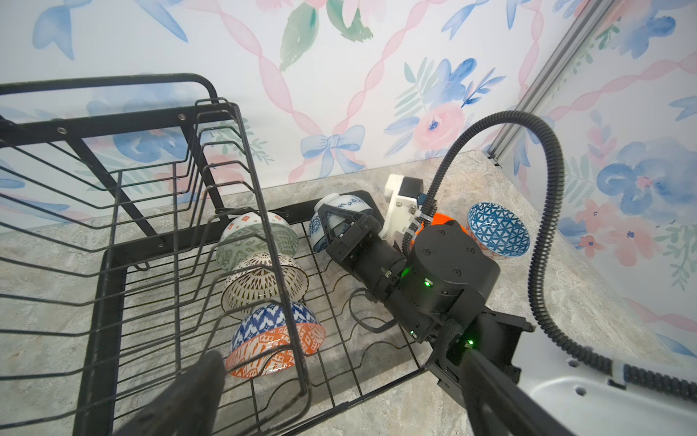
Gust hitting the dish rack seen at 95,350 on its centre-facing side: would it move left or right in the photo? left
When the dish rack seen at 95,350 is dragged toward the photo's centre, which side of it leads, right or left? right
